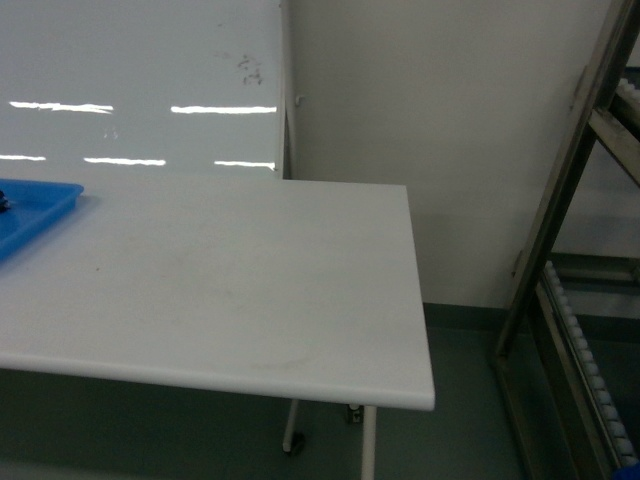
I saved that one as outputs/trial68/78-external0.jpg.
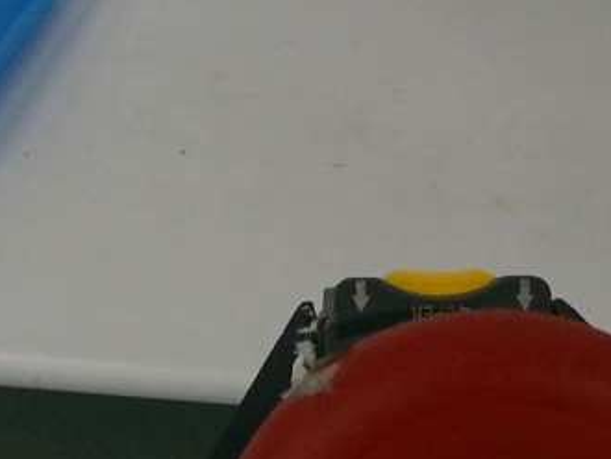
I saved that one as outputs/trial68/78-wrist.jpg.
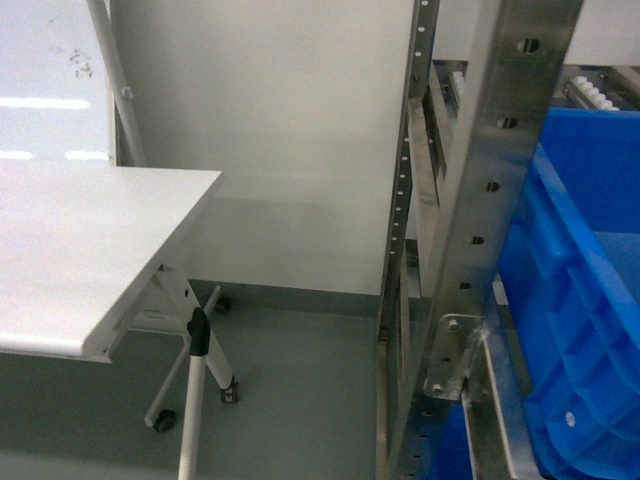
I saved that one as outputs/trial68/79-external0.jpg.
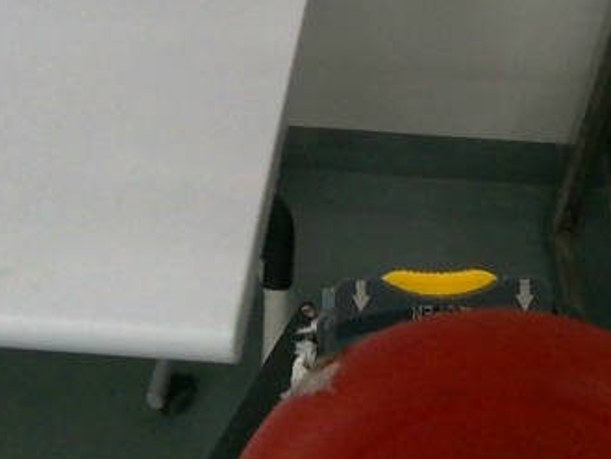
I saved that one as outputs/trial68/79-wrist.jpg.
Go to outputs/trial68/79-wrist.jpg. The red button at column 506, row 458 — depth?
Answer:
Along the camera's viewing axis, the red button at column 506, row 458 is 6.3 cm out.
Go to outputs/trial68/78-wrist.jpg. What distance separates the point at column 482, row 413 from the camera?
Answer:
Looking through the camera, the point at column 482, row 413 is about 7.2 cm away.
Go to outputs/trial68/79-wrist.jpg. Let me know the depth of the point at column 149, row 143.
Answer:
Looking through the camera, the point at column 149, row 143 is about 51.2 cm away.
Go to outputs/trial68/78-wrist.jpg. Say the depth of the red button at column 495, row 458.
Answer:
The estimated depth of the red button at column 495, row 458 from the camera is 6.9 cm.
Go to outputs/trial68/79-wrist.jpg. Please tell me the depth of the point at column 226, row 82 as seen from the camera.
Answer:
The photo places the point at column 226, row 82 at a depth of 55.4 cm.
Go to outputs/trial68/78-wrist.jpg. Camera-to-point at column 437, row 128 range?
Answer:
From where the picture was taken, the point at column 437, row 128 is about 50.3 cm away.
